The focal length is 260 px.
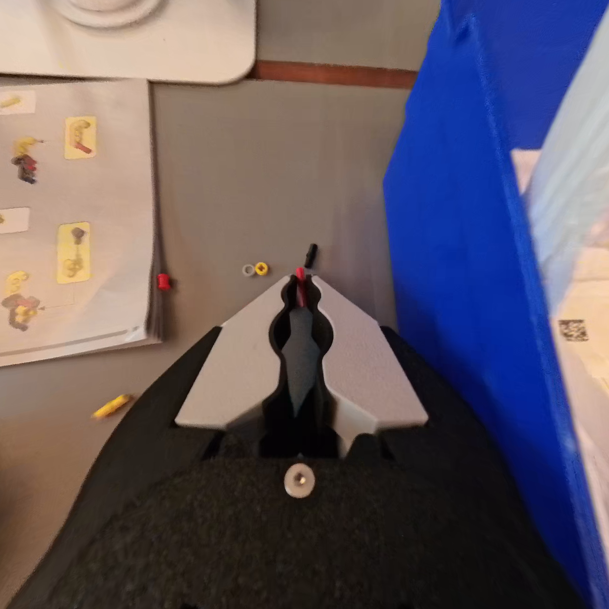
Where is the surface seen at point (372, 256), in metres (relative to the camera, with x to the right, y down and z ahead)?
(0.045, -0.032, 0.171)

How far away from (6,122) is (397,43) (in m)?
0.30

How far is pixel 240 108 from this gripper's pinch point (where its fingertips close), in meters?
0.14

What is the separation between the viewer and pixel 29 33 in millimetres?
187

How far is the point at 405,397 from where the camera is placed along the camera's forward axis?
7.0 cm

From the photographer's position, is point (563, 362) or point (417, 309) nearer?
point (563, 362)

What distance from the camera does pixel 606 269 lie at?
5.18 inches

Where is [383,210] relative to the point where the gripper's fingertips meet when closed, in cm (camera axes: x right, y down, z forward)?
(5.7, -5.1, 2.8)

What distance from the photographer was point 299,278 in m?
0.15

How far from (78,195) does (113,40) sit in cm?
13.1

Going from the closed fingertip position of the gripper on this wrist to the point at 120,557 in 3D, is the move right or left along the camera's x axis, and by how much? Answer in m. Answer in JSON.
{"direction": "left", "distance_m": 0.028}

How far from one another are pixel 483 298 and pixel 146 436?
9.7cm

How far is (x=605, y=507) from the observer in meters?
0.08

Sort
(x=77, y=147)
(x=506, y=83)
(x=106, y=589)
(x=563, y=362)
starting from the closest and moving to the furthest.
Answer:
1. (x=106, y=589)
2. (x=563, y=362)
3. (x=506, y=83)
4. (x=77, y=147)

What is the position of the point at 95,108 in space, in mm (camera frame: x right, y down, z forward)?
(-146, -136, 178)

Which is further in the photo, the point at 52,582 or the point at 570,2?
the point at 570,2

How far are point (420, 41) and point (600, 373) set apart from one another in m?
0.28

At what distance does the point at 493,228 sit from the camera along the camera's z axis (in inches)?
2.73

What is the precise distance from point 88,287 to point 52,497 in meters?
0.11

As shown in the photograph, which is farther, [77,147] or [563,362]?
[77,147]

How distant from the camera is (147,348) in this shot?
0.15 m

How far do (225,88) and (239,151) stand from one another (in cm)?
5.7

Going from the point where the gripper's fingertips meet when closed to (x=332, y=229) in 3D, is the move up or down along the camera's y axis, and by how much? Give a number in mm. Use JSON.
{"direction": "up", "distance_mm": 36}

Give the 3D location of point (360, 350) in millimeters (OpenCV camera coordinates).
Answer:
(19, 15, 85)

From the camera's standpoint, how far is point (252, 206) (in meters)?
0.17

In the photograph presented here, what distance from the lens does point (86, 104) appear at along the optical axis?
7.03 inches

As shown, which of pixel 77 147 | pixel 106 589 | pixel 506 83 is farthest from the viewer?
pixel 77 147
